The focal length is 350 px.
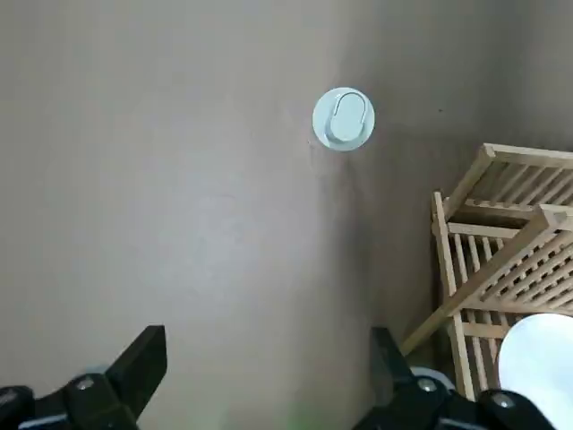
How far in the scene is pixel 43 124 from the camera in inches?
21.84

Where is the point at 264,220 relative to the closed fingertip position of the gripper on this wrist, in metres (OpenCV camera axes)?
(-0.031, -0.049, 0.430)

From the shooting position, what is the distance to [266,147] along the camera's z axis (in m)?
0.560

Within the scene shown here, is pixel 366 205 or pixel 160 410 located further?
pixel 160 410

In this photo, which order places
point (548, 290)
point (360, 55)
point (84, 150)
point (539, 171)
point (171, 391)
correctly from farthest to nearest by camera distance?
point (171, 391), point (84, 150), point (360, 55), point (539, 171), point (548, 290)

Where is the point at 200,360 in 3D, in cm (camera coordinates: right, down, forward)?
(-16.2, 25.9, 63.7)

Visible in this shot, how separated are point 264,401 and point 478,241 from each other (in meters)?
0.474

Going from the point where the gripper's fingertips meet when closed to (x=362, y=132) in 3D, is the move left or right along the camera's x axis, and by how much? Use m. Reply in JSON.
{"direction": "right", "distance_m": 0.076}

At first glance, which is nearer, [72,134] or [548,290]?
[548,290]

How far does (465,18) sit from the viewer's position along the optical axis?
51.7 cm

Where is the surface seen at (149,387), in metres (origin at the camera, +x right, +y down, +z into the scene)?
(-0.050, 0.061, 0.125)

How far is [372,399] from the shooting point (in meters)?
0.647

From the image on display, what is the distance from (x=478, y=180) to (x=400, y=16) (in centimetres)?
27.1

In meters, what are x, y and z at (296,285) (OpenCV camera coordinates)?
(0.015, 0.114, 0.608)

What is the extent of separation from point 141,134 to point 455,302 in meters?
0.524

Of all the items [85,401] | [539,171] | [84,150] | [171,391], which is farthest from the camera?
[171,391]

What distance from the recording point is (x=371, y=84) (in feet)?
1.763

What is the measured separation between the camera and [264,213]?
58.3 cm

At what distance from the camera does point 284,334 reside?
0.625 meters

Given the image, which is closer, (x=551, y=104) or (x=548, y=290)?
(x=548, y=290)

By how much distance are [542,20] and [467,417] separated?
2.113ft

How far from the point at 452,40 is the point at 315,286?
0.446m

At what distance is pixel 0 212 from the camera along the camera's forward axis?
1.920ft

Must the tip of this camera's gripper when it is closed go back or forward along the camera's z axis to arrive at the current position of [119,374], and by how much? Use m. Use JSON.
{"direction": "back", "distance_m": 0.049}

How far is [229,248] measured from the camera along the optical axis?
23.49 inches

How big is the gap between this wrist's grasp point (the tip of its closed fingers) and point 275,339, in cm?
50.0

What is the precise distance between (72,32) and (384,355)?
64.0 cm
